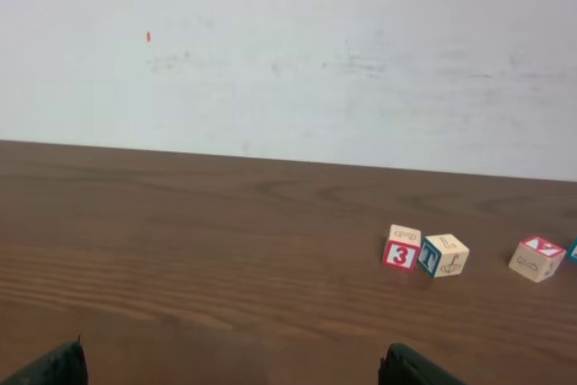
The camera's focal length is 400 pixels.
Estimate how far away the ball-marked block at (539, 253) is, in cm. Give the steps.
Actual span ≈ 3.9 cm
Edge pixels: (528, 277), (546, 240)
Span in pixels = √((546 − 528)² + (277 − 240)²) = 41 px
Distance from the camera = focal length × actual span / span in pixels = 400 × 3.9 / 41 = 38.0 cm
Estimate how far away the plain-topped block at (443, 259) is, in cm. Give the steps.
Actual span ≈ 3.9 cm
Edge pixels: (441, 235), (445, 276)
Span in pixels = √((445 − 441)² + (276 − 235)²) = 41 px
Distance from the camera = focal length × actual span / span in pixels = 400 × 3.9 / 41 = 38.0 cm
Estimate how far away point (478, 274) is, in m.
0.394
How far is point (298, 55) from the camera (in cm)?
54.3
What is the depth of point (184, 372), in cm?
29.0
